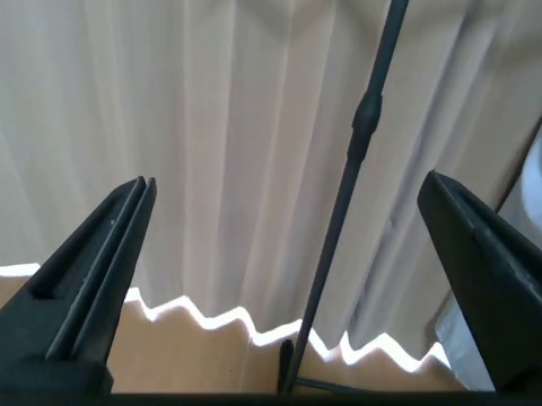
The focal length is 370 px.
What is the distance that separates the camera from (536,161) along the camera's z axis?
2.104ft

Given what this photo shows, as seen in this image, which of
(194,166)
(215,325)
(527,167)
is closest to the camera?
(527,167)

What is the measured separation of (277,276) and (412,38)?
0.660 m

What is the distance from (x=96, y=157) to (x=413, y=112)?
0.732 m

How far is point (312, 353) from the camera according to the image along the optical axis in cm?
114.2

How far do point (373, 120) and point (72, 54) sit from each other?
0.630m

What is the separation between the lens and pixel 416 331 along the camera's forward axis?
1105mm

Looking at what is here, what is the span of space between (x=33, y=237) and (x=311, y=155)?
0.901m

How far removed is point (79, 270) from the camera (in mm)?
121

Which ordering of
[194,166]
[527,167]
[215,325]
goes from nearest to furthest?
[527,167] < [194,166] < [215,325]

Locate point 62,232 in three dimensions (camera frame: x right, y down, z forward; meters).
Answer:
(-0.621, 0.089, 1.076)

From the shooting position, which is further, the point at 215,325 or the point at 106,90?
the point at 215,325

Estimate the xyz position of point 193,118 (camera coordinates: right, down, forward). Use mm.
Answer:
(-177, -192, 837)

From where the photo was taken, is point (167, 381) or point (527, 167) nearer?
point (527, 167)

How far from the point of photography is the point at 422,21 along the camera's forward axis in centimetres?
63.8

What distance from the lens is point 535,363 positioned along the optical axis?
0.106m

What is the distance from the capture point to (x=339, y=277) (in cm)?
100.1

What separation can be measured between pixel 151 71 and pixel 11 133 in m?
0.421

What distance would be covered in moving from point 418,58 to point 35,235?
113.4 cm

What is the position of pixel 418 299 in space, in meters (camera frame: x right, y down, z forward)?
(0.412, 0.271, 1.047)

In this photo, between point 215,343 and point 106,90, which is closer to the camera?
point 106,90

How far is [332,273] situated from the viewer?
3.294ft

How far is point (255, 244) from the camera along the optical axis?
103.1 cm
